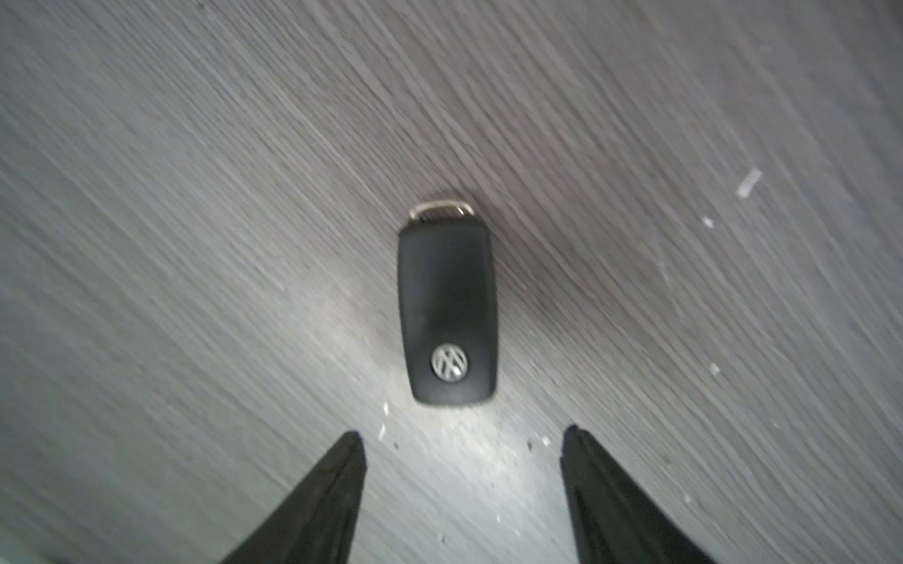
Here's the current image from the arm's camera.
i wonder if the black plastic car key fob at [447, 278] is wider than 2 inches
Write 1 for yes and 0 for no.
0
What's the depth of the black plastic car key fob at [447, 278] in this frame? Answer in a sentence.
It's about 4 inches away.
